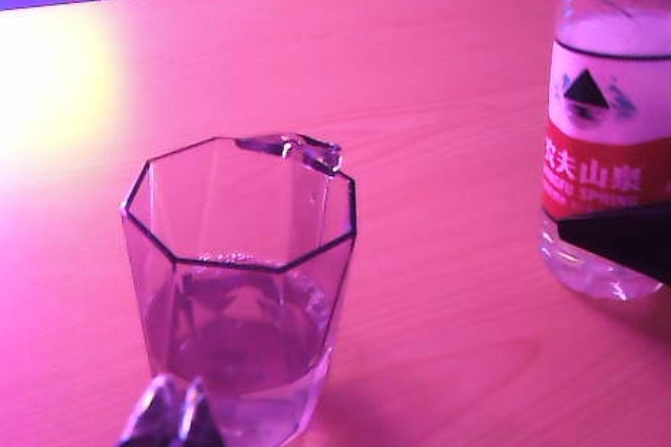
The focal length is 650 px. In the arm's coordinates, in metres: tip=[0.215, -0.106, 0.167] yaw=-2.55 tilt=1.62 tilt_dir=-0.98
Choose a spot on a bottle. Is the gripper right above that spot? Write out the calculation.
Bottle: pixel (620, 90)
Going straight down, the gripper lands: below the picture
Error right in the picture ≈ 0.161 m
Error up in the picture ≈ 0.184 m
Picture right, in the arm's axes = (cos(yaw), sin(yaw)) = (cos(-2.55), sin(-2.55)) = (-0.830, -0.558)
Picture up, in the arm's axes = (-sin(yaw), cos(yaw)) = (0.558, -0.830)
Move = error right * picture right + error up * picture up = 0.161 * (-0.830, -0.558) + 0.184 * (0.558, -0.830) = (-0.031, -0.243) m
Target = tip + move = (0.215, -0.106) + (-0.031, -0.243) = (0.184, -0.349) m
Distance to move = sqrt((-0.031)^2 + (-0.243)^2) = 0.245 m
Lined up (within 0.02 m)? 0.245 >= 0.02, so no
